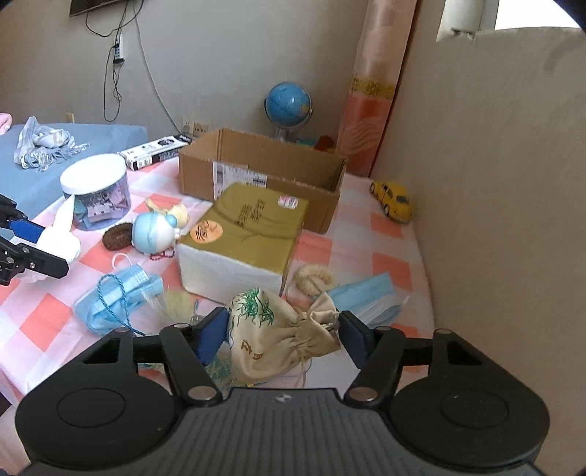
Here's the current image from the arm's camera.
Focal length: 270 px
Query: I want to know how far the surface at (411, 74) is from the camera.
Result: 23.6 inches.
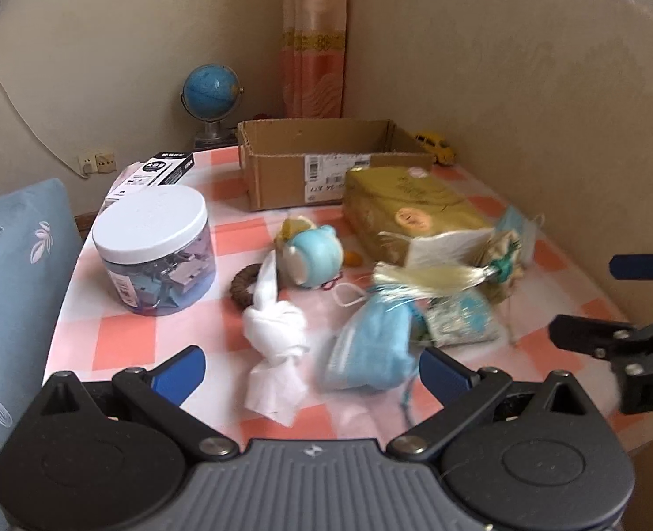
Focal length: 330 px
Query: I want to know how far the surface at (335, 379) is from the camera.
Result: 7.7 inches.
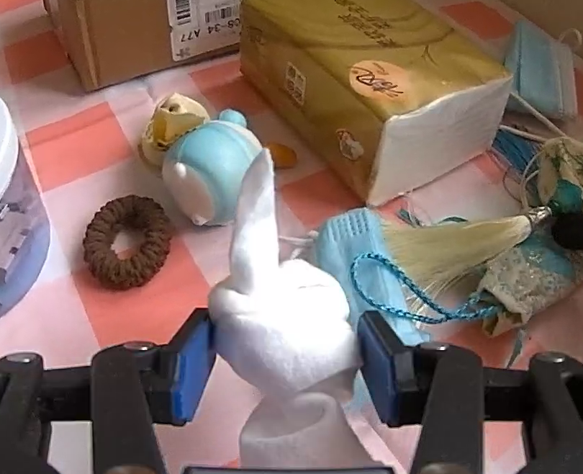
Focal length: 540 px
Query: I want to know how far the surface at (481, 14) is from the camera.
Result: 16.4 inches.
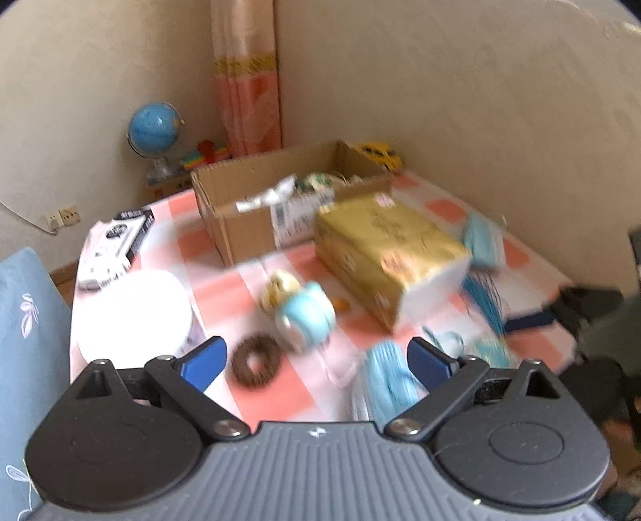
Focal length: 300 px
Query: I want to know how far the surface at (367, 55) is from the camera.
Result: 18.6 inches.
